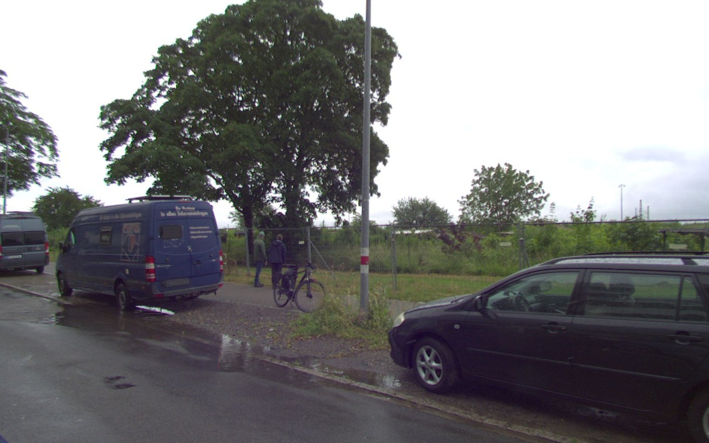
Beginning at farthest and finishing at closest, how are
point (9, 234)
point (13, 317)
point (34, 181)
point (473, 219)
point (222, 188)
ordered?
point (473, 219) → point (34, 181) → point (222, 188) → point (9, 234) → point (13, 317)

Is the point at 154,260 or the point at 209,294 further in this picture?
the point at 209,294

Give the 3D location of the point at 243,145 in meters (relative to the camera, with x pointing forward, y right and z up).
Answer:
(21.56, -5.37, 3.61)

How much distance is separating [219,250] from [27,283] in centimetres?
1274

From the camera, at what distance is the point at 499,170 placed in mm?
66412

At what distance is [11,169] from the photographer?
32460mm

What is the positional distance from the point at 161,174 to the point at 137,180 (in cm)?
152

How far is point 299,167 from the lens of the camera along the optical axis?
26713 mm

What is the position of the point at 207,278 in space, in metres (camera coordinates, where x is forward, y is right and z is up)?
(10.80, -3.59, -1.36)

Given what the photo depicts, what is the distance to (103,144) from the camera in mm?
24394

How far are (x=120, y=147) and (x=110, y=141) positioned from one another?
66 centimetres

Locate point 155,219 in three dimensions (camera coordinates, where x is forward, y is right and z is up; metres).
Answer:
(9.94, -4.48, 0.06)

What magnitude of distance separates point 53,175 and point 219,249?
87.5 feet

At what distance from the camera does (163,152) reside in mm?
22510

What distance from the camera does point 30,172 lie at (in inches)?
1112

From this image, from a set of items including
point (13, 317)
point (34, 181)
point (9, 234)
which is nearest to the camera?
point (13, 317)

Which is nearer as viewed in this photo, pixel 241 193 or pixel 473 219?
pixel 241 193

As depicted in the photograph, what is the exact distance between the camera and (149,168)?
23084 mm

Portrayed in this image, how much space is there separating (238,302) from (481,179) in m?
59.6

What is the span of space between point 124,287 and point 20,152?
2503cm

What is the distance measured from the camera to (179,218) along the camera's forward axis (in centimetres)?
1035

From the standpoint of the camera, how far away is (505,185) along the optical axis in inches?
2500

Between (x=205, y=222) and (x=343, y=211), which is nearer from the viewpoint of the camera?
(x=205, y=222)
